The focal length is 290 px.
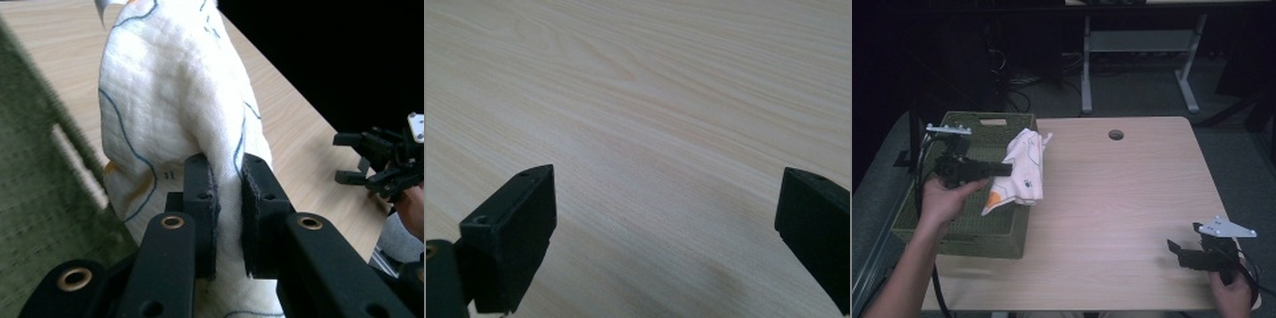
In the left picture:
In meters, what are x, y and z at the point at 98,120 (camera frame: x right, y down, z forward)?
(-0.138, -0.048, 0.343)

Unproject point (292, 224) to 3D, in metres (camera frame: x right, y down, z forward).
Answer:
(0.020, 0.016, 0.072)

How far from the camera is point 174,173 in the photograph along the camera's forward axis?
0.131m

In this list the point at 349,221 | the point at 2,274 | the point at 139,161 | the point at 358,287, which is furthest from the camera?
the point at 349,221

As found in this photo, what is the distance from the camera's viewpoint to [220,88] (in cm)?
9.4

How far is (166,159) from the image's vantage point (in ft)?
0.425

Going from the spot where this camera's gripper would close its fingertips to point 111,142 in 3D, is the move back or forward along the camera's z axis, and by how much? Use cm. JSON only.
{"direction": "forward", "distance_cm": 2.5}

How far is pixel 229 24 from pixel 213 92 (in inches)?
23.95

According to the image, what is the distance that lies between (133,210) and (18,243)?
0.157 metres

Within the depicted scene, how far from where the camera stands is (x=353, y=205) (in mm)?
497

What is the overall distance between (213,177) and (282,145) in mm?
421

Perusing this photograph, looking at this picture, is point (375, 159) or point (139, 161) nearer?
point (139, 161)

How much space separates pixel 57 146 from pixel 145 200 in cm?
12.9

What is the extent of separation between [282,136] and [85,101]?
32.6 cm

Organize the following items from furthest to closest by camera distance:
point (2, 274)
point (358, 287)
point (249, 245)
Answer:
point (2, 274) → point (249, 245) → point (358, 287)

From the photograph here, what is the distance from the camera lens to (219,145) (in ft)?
0.305

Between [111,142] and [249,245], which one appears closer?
[249,245]

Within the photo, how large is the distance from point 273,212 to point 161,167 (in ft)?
0.228

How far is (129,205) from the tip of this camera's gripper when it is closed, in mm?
66

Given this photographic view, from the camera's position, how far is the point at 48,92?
0.194m

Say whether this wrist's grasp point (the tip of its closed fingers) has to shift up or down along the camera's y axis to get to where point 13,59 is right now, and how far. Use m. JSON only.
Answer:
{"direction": "up", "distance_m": 0.088}

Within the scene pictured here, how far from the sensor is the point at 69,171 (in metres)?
0.232

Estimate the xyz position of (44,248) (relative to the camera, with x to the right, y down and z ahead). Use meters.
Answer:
(-0.147, 0.079, 0.244)

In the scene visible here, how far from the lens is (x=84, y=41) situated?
15.77 inches

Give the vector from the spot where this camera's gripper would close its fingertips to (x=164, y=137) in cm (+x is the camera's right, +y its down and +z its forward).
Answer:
(-2.4, -1.7, 0.9)

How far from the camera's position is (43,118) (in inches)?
8.77

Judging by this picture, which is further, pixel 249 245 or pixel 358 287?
pixel 249 245
